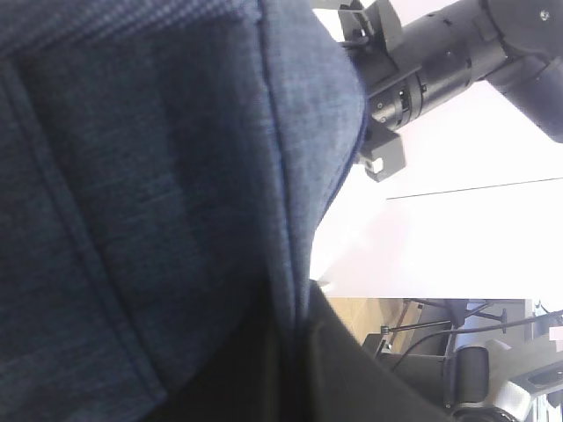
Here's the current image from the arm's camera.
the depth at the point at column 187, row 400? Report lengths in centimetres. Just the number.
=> 6.6
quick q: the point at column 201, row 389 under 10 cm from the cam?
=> Yes
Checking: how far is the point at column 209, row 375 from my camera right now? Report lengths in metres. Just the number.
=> 0.073
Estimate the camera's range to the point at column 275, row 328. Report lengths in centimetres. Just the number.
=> 9.0
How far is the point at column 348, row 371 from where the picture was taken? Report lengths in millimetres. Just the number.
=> 75
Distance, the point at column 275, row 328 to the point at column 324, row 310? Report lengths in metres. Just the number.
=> 0.013
